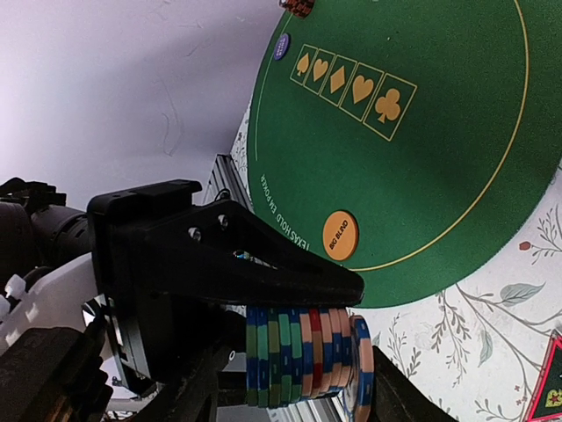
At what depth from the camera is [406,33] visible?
229 mm

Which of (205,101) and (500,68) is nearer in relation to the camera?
(500,68)

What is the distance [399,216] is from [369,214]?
35 mm

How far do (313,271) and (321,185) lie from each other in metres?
0.218

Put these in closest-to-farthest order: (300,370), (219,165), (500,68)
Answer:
(300,370)
(500,68)
(219,165)

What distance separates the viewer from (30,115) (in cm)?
44.3

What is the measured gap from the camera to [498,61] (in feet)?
0.511

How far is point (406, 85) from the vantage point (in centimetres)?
23.2

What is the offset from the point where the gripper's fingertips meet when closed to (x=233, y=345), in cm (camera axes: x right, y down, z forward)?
(-2.6, 1.7, 4.7)

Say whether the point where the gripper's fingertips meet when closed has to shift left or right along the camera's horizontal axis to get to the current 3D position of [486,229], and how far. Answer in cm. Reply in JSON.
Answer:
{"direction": "right", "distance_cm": 13.4}

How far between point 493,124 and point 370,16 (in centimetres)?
19.1

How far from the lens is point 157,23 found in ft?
1.427

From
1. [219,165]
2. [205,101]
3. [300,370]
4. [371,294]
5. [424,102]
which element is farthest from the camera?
[219,165]

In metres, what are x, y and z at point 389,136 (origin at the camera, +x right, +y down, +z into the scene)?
(0.094, -0.064, 0.248)

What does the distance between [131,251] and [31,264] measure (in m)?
0.086

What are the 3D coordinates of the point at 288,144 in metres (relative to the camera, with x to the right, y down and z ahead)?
(0.008, -0.086, 0.397)

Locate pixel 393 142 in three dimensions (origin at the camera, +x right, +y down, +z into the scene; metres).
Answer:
(0.096, -0.057, 0.243)

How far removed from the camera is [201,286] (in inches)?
3.81

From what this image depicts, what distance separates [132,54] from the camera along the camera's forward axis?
45.8 centimetres

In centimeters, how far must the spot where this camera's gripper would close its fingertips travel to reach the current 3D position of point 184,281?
4.4

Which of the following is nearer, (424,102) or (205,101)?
(424,102)

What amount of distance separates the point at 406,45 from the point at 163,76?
45.3 centimetres

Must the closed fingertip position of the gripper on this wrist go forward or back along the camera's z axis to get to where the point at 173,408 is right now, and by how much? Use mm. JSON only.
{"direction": "back", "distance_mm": 35}

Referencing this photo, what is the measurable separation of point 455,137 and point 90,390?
25.0 centimetres

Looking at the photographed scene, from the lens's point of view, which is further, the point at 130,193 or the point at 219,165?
the point at 219,165

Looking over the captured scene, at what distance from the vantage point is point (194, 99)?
0.561 m

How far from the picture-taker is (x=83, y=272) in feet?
0.341
